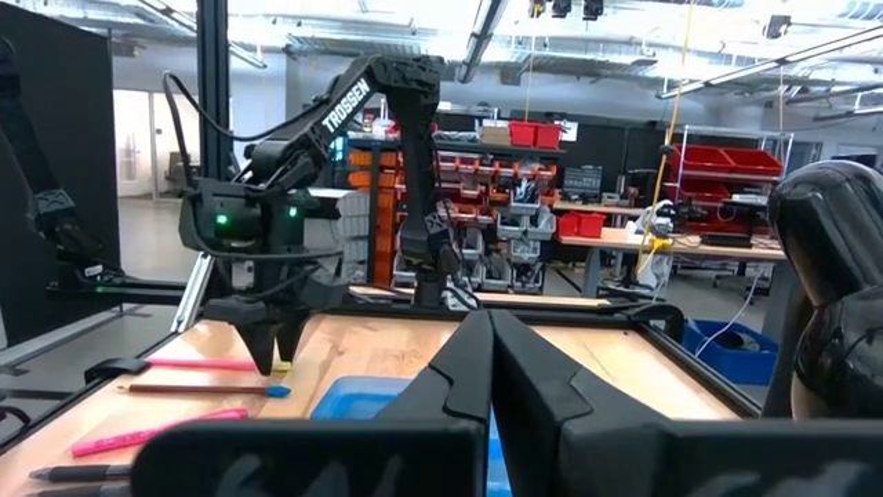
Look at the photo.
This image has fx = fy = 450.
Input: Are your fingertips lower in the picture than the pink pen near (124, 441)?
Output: no
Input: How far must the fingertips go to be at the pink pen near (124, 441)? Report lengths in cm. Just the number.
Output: 42.9
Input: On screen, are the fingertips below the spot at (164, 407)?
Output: no
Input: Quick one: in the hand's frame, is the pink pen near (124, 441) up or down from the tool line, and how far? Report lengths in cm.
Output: down: 23.6
